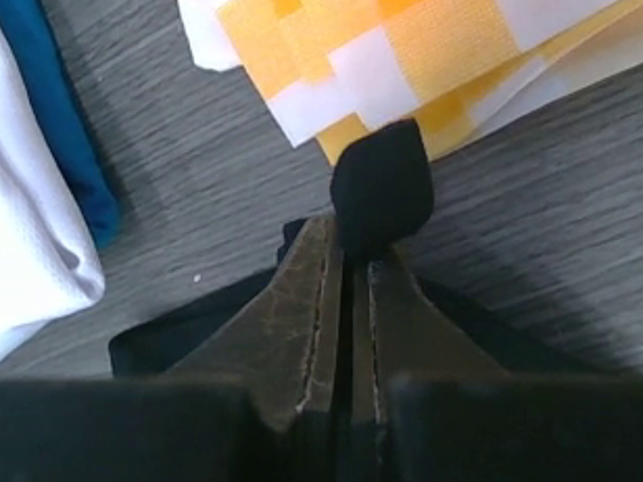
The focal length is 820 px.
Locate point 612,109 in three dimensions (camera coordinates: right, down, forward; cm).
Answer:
(6.1, -2.7, 16.6)

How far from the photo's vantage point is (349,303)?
0.346 feet

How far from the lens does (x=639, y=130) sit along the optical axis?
0.541 ft

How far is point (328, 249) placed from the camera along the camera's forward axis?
0.411 feet

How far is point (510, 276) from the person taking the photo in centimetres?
18.8

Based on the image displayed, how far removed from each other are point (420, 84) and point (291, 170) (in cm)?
5.2

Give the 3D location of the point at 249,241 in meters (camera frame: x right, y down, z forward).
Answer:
(-0.019, 0.000, 0.224)

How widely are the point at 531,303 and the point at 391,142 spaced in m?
0.09

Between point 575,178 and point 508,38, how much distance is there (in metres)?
0.04

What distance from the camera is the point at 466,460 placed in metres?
0.03

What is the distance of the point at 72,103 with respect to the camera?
23.5 centimetres

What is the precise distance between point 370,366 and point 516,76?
9.4cm

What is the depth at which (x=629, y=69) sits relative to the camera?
0.16m

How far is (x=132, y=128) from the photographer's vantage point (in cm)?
23.3

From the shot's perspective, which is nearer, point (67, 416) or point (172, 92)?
point (67, 416)

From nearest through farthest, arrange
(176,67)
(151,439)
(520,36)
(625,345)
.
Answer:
(151,439)
(520,36)
(625,345)
(176,67)

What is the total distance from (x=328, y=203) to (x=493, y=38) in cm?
6.8

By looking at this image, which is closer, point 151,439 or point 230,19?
point 151,439

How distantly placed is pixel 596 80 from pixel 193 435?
13.7cm

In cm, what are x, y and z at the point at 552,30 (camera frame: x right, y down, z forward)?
(4.3, -4.0, 14.9)

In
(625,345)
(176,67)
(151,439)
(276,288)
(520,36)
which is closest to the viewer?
(151,439)

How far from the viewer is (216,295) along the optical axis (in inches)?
9.23

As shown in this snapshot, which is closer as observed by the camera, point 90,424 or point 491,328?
point 90,424
